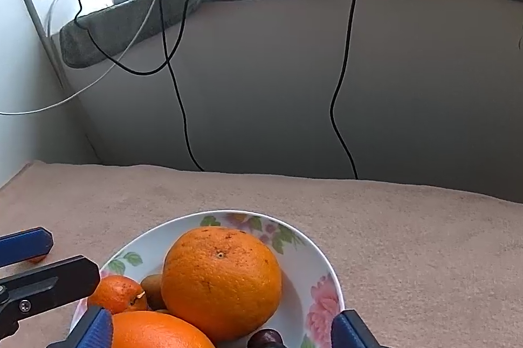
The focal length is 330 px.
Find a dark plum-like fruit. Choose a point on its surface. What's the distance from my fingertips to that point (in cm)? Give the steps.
Where the fingertips would meet: pixel (222, 315), depth ≈ 12.9 cm
Dark plum-like fruit: pixel (263, 337), depth ≈ 17.5 cm
Forward = object depth − fingertip depth = 17.5 − 12.9 = 4.6 cm
Right of the fingertips ≈ 2.3 cm
Down from the fingertips ≈ 2.6 cm
Total distance = √(forward² + right² + down²) = √(4.6² + 2.3² + 2.6²) = 5.8 cm
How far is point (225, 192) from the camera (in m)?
0.320
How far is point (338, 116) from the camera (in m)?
0.378
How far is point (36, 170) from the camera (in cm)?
48.9
